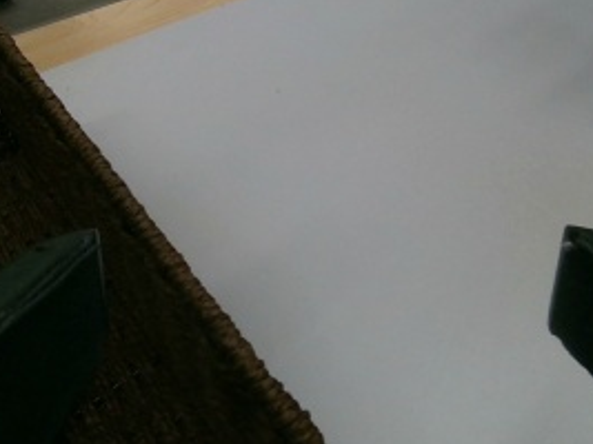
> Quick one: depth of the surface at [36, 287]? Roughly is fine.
~3 in
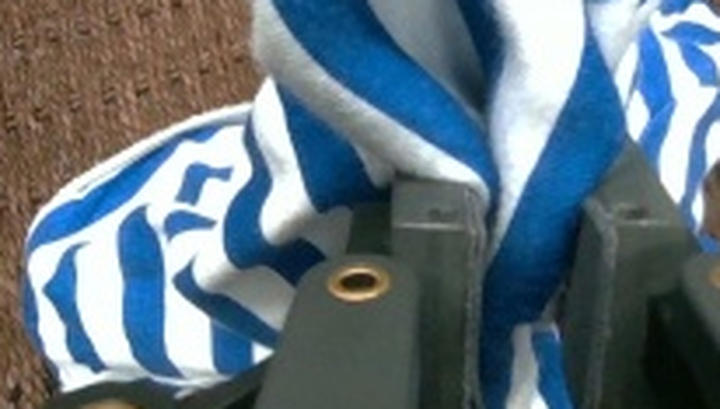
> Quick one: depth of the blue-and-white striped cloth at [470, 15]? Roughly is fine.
~3 in
